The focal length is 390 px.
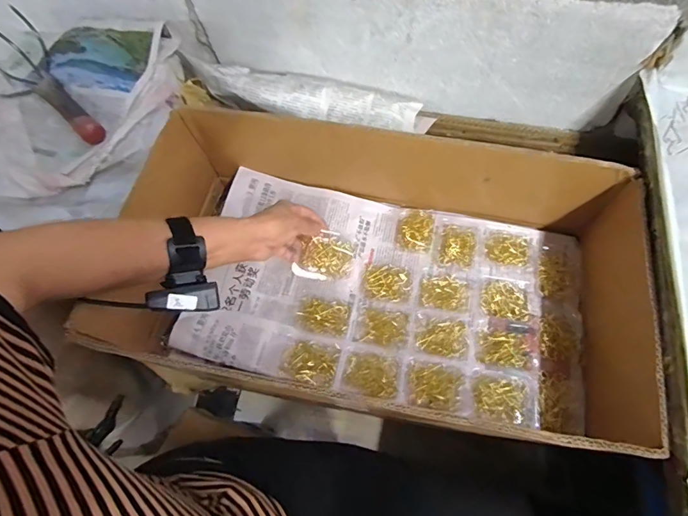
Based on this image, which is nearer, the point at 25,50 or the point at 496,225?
the point at 496,225

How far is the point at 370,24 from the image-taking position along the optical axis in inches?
20.29

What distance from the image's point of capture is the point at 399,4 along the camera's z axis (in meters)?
0.481

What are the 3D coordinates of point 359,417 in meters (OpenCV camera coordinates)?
(0.045, 0.414, 1.020)

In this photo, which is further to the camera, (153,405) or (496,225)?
(153,405)

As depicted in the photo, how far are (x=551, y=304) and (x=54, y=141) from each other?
70.8 cm

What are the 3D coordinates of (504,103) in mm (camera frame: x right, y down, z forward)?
(242, -232, 576)

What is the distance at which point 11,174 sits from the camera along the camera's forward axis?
0.493 metres

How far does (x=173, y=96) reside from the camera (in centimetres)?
54.3

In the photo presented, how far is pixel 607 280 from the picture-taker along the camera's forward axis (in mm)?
527

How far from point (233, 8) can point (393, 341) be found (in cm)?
50.6

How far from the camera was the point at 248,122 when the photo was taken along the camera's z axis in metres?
0.552

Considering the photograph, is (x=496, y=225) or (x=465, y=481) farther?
(x=496, y=225)

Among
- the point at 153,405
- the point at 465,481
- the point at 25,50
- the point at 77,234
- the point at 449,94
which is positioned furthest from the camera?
the point at 153,405

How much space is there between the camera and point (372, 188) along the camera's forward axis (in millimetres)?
640

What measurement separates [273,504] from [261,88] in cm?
53.0

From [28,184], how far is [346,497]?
57.7cm

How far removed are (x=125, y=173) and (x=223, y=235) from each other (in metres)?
0.203

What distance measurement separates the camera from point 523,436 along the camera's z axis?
1.134ft

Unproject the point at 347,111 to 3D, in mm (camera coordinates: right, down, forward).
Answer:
(8, -212, 573)

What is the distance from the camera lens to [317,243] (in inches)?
21.82

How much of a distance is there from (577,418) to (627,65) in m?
0.448

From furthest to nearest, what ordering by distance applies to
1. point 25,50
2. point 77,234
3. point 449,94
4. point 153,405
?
point 153,405
point 25,50
point 449,94
point 77,234
